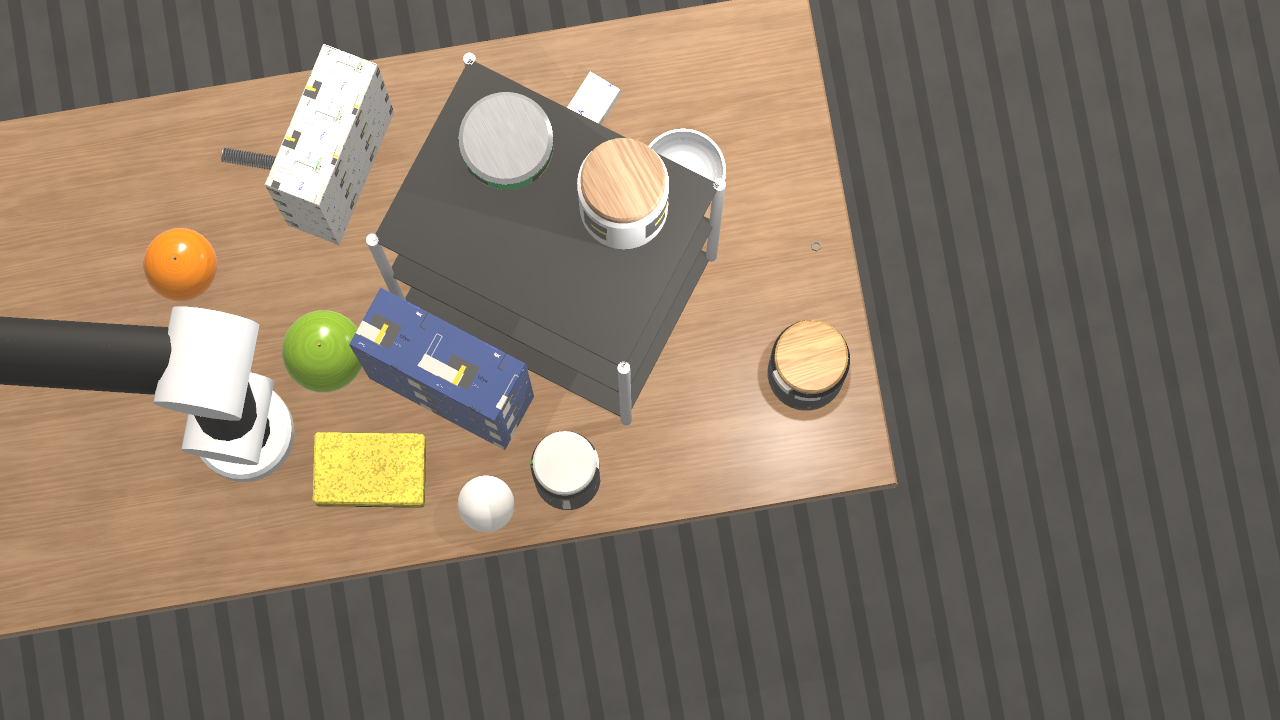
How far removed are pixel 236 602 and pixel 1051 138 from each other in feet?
3.781

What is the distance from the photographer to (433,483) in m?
3.156

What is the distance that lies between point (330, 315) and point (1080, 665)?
114.1 cm

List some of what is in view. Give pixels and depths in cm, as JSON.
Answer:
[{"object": "jar", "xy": [808, 365], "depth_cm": 305.6}]

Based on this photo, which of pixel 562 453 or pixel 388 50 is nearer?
pixel 562 453

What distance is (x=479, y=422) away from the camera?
302.2cm

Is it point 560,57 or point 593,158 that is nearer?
point 593,158

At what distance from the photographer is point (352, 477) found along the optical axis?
3.128 meters

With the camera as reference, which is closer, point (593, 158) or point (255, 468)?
point (593, 158)

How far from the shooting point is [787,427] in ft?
10.380

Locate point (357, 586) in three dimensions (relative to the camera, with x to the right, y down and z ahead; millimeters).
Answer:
(-343, 275, 3787)

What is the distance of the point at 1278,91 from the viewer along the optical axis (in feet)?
12.723

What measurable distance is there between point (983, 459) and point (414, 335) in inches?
42.23

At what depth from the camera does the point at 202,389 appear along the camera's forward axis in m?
2.623

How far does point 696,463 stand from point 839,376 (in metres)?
0.194

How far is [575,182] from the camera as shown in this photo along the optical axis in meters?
2.841

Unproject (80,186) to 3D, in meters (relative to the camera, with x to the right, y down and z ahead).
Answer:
(-0.574, -0.178, 3.203)

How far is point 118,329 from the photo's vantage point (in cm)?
265.8
